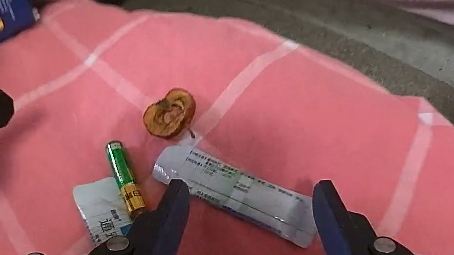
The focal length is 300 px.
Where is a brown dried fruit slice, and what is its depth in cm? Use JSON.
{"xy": [169, 119], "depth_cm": 15.2}
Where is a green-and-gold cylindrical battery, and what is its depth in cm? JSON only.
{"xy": [123, 178], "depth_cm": 13.3}
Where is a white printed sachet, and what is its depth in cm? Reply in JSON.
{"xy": [235, 193], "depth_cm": 12.9}
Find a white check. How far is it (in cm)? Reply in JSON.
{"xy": [299, 95], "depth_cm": 16.7}
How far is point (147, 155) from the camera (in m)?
0.144
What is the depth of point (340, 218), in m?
0.087
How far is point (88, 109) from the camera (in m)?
0.159
